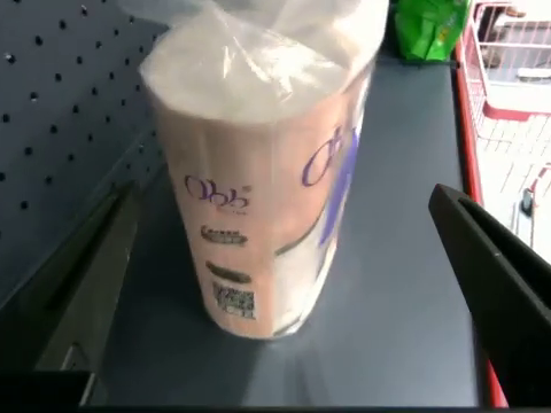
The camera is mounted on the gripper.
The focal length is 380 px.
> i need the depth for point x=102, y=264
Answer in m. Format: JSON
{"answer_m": 0.094}
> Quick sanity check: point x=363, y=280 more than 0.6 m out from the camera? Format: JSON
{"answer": false}
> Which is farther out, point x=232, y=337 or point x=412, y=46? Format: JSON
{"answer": "point x=412, y=46"}
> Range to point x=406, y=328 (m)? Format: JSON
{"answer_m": 0.251}
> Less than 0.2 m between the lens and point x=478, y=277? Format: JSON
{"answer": true}
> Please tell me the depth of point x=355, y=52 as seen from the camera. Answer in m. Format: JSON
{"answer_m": 0.137}
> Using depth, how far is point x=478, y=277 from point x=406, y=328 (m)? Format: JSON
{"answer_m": 0.169}
